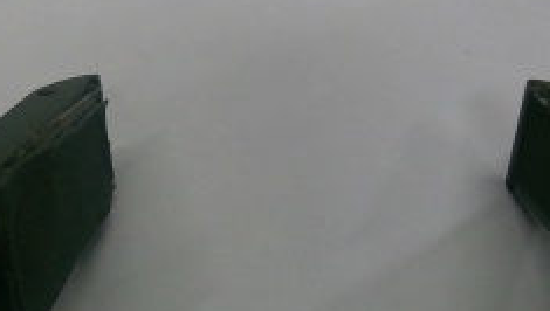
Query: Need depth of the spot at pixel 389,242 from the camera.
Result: 3.9 inches
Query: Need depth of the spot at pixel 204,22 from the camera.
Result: 5.0 inches
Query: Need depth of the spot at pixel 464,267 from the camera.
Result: 3.8 inches
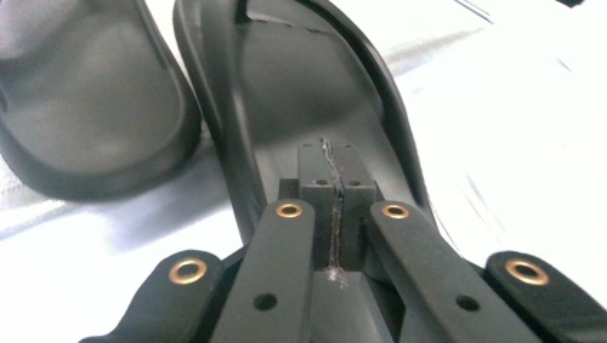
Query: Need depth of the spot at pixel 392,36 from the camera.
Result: 11.2 inches
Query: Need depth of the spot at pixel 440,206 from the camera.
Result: 7.4 inches
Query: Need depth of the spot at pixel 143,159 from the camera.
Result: 5.5 inches
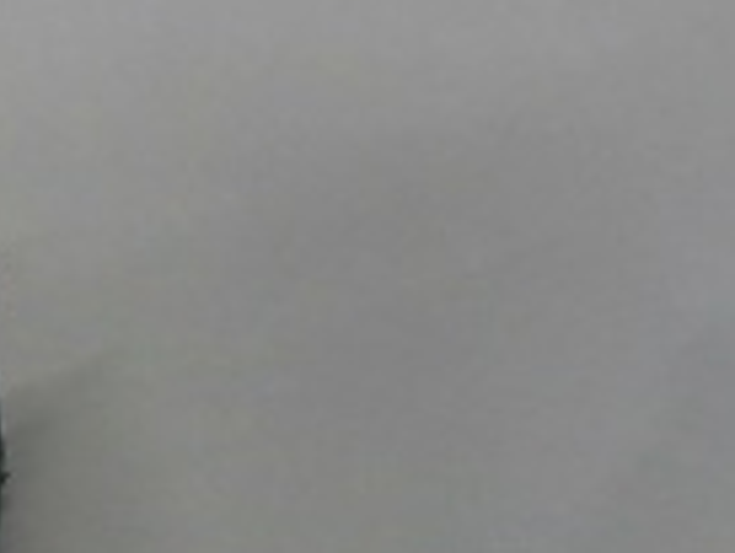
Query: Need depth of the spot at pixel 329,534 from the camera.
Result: 4.0 inches
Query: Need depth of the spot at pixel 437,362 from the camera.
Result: 4.4 inches
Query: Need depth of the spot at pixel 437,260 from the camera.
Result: 4.7 inches
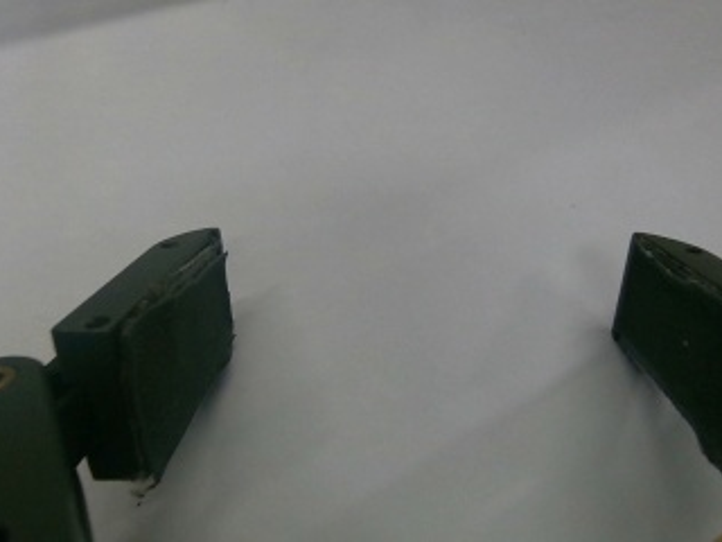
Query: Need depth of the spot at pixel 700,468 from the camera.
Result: 3.4 inches
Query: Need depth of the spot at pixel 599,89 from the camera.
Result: 5.8 inches
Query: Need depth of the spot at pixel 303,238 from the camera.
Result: 4.7 inches
